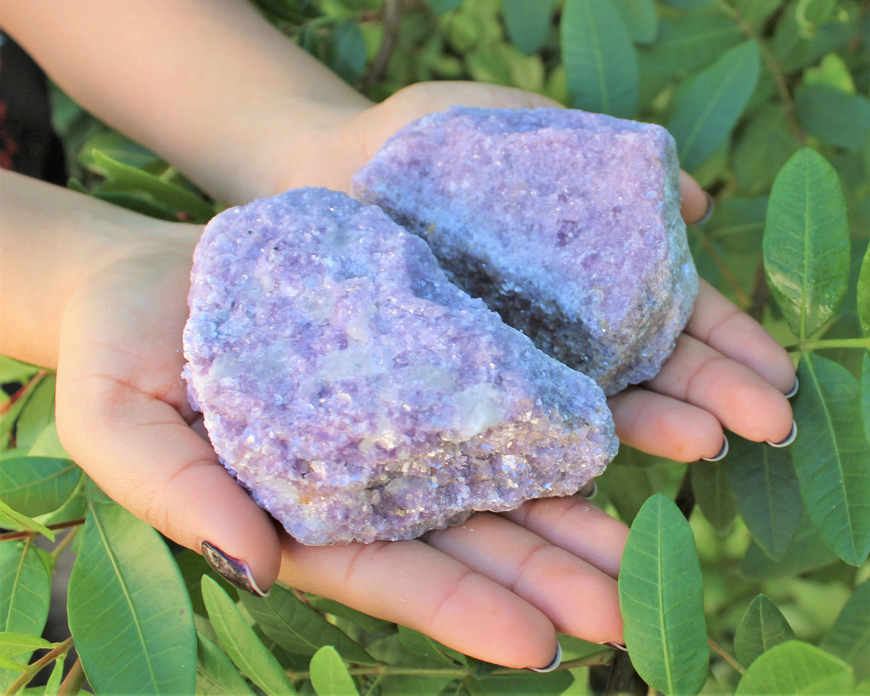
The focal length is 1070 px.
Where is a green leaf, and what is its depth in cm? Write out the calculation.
Pixel: (807, 242)
Opposite edges: (805, 148), (807, 336)
Apparent size = √((807 - 805)² + (336 - 148)²) = 188 px
Real size ≈ 4.8 cm
Depth = focal length · real size / apparent size = 1070 · 4.8 / 188 = 27.3 cm
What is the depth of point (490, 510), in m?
0.268
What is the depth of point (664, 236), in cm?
28.1
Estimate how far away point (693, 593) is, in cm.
22.7
